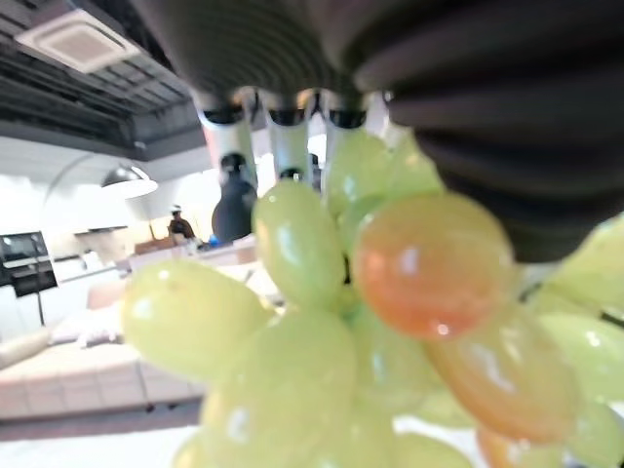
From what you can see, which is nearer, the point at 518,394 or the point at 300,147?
the point at 518,394

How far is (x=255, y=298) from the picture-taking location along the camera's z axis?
0.09m

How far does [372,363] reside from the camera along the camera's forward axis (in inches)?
2.97

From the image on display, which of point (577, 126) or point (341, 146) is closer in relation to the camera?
point (577, 126)

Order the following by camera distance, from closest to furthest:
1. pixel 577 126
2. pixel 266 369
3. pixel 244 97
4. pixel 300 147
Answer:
pixel 577 126 → pixel 266 369 → pixel 244 97 → pixel 300 147

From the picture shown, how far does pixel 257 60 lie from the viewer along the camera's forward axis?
7.8 centimetres

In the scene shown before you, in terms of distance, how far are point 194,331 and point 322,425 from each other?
43mm

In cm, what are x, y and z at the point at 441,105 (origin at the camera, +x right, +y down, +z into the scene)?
(2.0, -2.4, 5.0)

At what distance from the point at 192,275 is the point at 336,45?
0.212 ft

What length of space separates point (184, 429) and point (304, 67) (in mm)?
1826

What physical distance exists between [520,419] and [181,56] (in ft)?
0.36

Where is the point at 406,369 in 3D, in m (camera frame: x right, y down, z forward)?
(0.022, 0.030, 0.077)

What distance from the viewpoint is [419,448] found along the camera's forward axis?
0.09m

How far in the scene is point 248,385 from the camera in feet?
0.20

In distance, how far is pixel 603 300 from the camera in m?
0.09

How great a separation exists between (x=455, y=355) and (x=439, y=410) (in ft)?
0.17

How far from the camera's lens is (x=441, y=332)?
0.176 ft

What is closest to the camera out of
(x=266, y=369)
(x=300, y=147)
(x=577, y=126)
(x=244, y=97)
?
(x=577, y=126)

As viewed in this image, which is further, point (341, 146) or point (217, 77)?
point (341, 146)

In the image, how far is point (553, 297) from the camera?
4.03 inches

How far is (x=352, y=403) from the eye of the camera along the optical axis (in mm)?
75

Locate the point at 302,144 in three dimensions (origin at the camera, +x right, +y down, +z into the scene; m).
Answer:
(-0.007, -0.044, 0.127)
